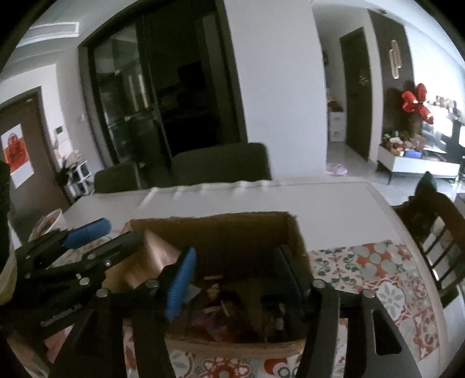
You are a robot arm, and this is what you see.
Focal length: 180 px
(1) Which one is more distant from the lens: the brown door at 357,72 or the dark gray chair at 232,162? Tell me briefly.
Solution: The brown door, I'd say.
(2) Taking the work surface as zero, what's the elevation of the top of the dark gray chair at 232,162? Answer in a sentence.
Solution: It reaches 9.8 centimetres.
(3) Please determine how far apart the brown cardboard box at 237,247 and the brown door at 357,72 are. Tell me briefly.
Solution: roughly 319.9 centimetres
